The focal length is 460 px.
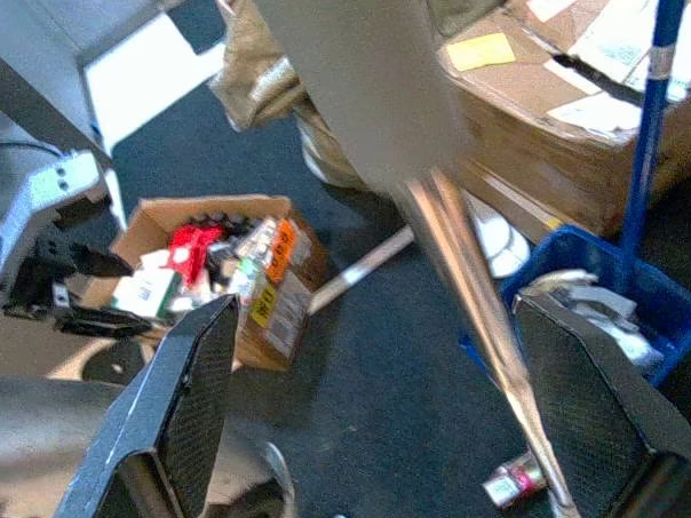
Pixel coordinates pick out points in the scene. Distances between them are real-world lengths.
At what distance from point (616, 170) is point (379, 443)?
56.5 cm

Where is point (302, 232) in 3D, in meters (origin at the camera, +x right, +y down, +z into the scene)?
(-0.090, -0.055, 0.976)

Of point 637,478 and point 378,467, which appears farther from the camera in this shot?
point 378,467

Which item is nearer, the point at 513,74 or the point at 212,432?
the point at 212,432

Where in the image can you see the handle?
(453, 242)

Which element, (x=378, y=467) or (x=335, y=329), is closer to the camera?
(x=378, y=467)

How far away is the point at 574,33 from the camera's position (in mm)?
745

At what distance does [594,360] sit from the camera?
7.9 centimetres

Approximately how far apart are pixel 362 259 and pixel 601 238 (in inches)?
18.57

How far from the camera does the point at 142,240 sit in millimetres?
1138

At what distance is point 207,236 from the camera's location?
1.025 metres

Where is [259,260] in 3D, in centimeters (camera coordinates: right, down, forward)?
(-17.4, 0.3, 93.4)

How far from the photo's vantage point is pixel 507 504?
672 mm

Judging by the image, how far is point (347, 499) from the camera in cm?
77.9

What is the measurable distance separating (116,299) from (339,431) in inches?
23.31

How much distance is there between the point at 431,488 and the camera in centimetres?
73.7

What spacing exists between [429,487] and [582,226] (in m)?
0.491

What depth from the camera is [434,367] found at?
834 mm
